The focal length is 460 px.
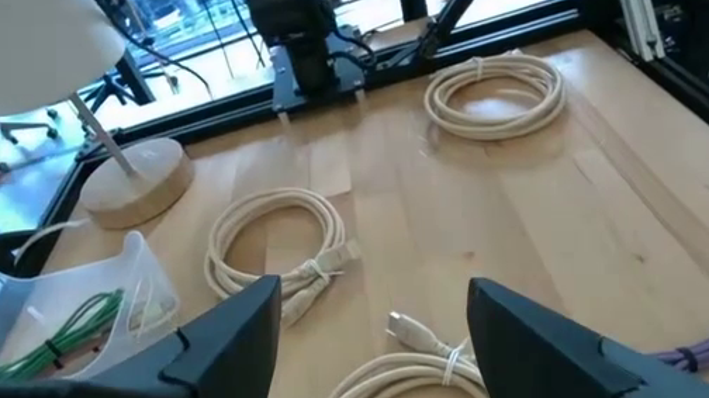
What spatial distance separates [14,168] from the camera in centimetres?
282.8

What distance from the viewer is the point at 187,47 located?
3.032 m

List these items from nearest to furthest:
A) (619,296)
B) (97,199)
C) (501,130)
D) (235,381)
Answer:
(235,381)
(619,296)
(501,130)
(97,199)

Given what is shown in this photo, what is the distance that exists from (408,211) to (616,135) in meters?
0.211

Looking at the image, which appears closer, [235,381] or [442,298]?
[235,381]

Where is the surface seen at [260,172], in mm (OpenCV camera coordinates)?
(-114, -32, 551)

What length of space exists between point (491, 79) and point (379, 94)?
0.464ft

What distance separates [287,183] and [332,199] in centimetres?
7.0

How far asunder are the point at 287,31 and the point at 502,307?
0.523 metres

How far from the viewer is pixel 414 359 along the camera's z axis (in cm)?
31.1

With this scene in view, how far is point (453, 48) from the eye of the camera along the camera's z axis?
24.08 inches

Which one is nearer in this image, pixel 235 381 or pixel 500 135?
pixel 235 381

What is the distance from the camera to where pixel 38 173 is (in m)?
2.682

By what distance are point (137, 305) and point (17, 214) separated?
261.0cm

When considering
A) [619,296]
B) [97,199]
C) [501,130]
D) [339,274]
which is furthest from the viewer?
[97,199]

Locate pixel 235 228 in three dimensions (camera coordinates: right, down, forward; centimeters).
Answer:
(-12.4, 3.1, 46.7)

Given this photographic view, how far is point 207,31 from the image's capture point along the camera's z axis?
3.145m

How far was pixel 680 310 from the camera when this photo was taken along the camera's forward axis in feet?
1.015

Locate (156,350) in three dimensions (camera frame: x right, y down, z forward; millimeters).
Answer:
(-30, 23, 66)

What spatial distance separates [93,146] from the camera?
2.196 feet

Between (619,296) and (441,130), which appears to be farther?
(441,130)

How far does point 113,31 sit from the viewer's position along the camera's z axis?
46.5cm

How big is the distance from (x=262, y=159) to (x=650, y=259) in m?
0.415
